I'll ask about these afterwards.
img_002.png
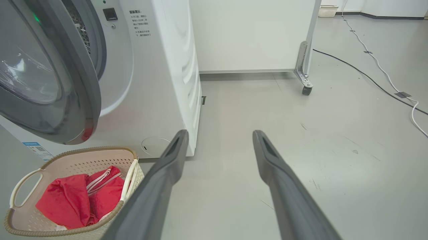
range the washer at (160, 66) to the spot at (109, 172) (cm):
35
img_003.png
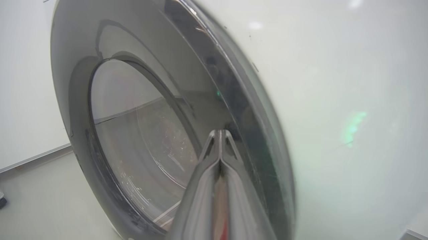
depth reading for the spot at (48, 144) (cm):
79
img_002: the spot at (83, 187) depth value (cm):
40
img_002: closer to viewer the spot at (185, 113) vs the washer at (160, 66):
washer at (160, 66)
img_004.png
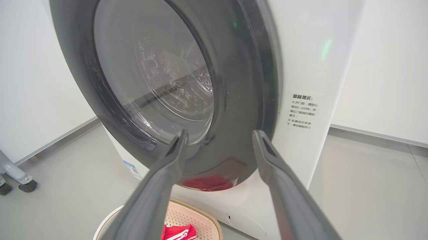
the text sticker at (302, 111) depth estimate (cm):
20
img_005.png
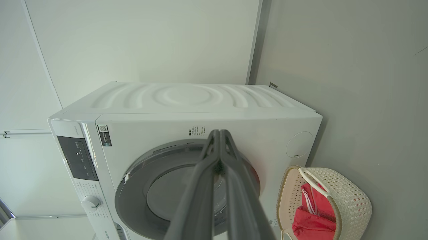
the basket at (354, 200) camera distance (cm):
34
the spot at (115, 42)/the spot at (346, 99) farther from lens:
spot at (115, 42)
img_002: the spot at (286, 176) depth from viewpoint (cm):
7
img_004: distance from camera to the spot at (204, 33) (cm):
17
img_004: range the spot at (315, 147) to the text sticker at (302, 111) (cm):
5
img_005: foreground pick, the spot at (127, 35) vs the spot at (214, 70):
spot at (127, 35)
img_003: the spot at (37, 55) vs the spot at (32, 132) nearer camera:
spot at (37, 55)
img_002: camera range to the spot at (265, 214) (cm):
44
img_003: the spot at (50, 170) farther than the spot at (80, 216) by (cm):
18
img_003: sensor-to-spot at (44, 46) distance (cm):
63
